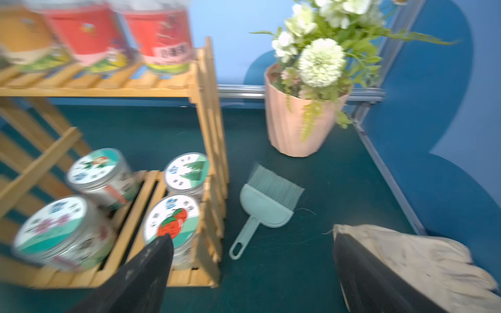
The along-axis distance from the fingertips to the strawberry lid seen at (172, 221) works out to 12.2 cm.
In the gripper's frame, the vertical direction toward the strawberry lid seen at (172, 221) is down.
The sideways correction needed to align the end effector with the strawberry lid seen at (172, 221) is 11.7 cm to the left.
